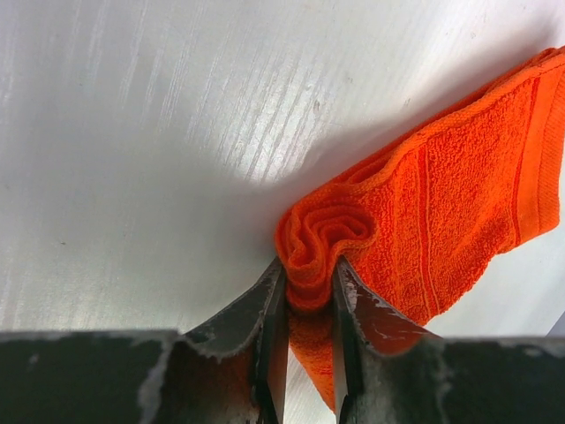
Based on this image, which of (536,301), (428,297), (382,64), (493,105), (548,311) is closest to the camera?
(382,64)

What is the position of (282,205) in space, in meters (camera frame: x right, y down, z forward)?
(0.000, -0.002, 0.135)

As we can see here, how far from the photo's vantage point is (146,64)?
90 mm

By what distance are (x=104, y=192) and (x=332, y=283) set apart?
2.82 inches

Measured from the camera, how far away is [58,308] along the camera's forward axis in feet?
0.361

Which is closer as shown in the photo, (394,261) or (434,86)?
(434,86)

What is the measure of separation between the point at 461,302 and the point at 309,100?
238mm

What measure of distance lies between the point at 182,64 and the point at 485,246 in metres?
0.188

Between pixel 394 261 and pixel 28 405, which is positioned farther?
pixel 394 261

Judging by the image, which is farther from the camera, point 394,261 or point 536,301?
point 536,301

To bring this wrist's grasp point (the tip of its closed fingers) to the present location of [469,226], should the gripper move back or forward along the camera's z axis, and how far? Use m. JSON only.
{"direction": "forward", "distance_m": 0.044}

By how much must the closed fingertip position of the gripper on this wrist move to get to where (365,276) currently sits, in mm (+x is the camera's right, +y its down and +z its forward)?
(25, 9, 13)

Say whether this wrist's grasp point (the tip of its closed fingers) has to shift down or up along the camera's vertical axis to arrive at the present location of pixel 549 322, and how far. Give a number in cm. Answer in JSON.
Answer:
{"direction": "down", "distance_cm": 15.5}

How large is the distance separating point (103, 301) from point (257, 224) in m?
0.052

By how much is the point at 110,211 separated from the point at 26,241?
0.064 ft

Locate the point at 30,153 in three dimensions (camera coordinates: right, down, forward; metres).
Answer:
(-0.055, -0.013, 0.088)

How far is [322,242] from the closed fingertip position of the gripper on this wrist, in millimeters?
19

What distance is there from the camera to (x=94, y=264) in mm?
109

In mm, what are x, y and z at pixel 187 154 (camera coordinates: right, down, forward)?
(-26, -16, 107)

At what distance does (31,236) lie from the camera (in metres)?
0.096

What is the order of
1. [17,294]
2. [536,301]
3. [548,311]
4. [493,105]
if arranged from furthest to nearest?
[548,311] → [536,301] → [493,105] → [17,294]

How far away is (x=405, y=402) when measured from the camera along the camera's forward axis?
4.2 centimetres

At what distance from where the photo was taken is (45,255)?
0.330 ft

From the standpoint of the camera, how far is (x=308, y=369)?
15.5 centimetres

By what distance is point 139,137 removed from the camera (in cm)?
9.8

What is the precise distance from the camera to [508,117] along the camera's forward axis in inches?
6.59

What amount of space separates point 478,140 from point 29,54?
16.2cm
